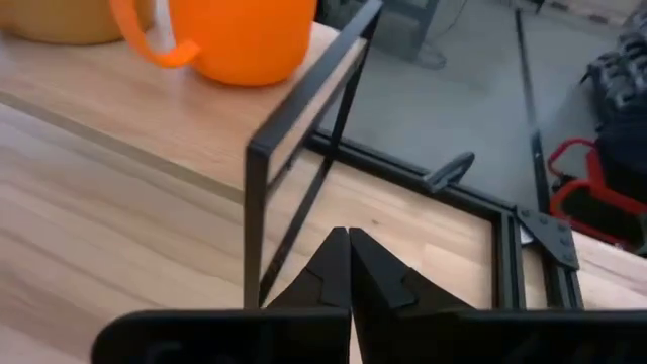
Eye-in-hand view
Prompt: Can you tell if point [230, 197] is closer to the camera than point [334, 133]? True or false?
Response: true

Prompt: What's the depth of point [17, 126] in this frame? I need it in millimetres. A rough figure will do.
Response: The depth is 348 mm.

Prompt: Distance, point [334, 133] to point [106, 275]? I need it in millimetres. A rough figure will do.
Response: It's about 244 mm.

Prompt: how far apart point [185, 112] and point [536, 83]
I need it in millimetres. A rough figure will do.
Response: approx 2952 mm

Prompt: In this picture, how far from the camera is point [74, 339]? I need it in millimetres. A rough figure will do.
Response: About 231 mm from the camera.

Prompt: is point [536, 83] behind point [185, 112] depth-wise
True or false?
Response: true

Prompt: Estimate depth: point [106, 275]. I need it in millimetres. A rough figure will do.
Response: I'd estimate 264 mm.

